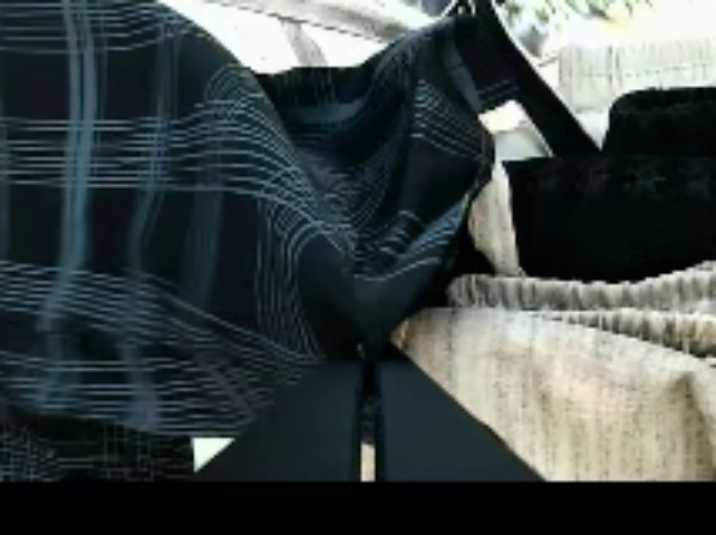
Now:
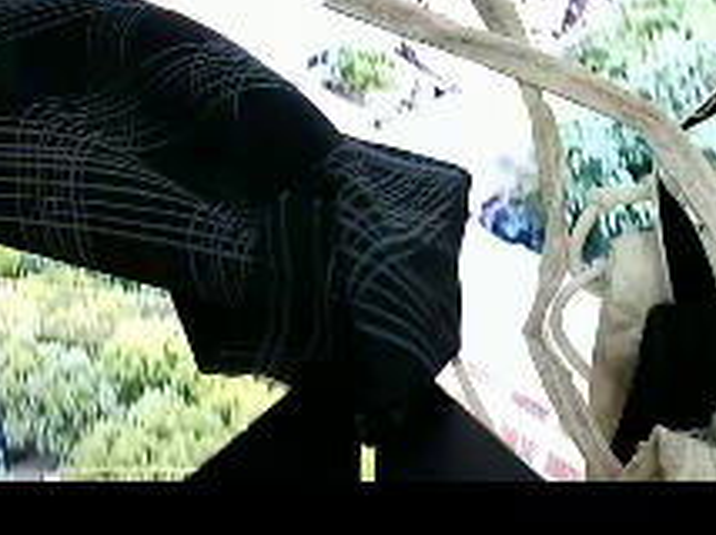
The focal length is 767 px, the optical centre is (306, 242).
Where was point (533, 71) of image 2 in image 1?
[289, 6]
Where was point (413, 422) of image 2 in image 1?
on the gripper
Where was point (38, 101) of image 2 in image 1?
out of view
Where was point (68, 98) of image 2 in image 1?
out of view
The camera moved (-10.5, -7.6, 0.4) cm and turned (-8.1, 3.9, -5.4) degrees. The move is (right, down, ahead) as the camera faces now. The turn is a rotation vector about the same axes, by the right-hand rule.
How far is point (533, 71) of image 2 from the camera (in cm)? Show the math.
Match in image 1: (289, 6)
Lens distortion: small
With the camera's turn undone = (289, 6) rotated by (8.1, -3.9, 5.4) degrees = (263, -123)
Parallax in x = 263 - 533 = -270 px
Pixels from centre = 263 - 306 = -43 px
Depth = (focal length * move right - pixels from centre * move ahead) / parallax = (767 * (-10.5) - (-43) * 0.4) / (-270) = (-8053.5 - (-17.2)) / (-270) = -8036.3 / (-270) = 29.8 cm
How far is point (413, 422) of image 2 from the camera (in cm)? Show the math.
Match in image 1: it moves with the camera, so can't triangulate
Estimated depth ~ 12.0 cm
